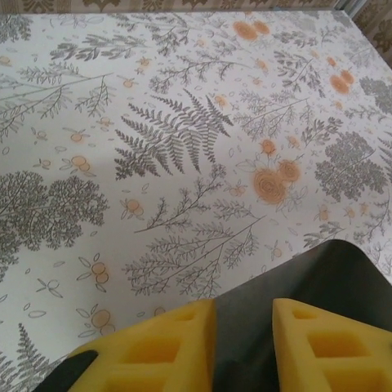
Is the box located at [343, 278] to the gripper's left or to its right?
Right
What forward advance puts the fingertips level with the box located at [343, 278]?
About 3.0 cm
